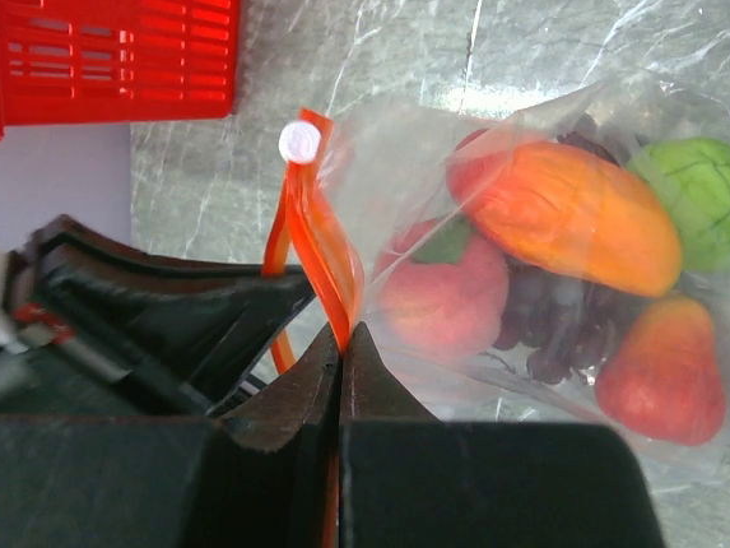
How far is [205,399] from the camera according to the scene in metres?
0.23

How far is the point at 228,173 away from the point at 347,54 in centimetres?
20.1

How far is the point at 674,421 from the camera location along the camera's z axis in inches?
10.70

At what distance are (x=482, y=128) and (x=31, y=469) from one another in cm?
35.3

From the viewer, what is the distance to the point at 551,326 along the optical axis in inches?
11.52

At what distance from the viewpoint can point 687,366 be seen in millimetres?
268

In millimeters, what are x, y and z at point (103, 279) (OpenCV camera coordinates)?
(-102, 2, 194)

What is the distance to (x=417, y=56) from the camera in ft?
1.23

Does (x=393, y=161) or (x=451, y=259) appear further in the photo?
(x=393, y=161)

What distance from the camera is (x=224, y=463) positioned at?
0.04 meters

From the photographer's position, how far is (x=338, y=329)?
0.425 ft

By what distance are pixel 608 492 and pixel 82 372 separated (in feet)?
0.67

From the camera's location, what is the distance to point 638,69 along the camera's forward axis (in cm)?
28.3

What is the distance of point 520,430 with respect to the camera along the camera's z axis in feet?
0.11

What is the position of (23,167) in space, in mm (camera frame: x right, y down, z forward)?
(-431, -134, 623)

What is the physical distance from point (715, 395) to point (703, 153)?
5.10 inches

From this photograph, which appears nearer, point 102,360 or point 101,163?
point 102,360

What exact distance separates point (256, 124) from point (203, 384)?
0.34 metres

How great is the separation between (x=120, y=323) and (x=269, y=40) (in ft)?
1.19

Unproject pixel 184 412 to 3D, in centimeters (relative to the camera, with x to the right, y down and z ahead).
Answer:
(-8.2, 6.3, 22.7)

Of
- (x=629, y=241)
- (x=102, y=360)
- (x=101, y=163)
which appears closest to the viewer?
(x=102, y=360)

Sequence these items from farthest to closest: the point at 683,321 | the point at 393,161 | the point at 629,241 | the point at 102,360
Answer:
1. the point at 393,161
2. the point at 683,321
3. the point at 629,241
4. the point at 102,360

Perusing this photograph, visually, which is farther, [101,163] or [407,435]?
[101,163]
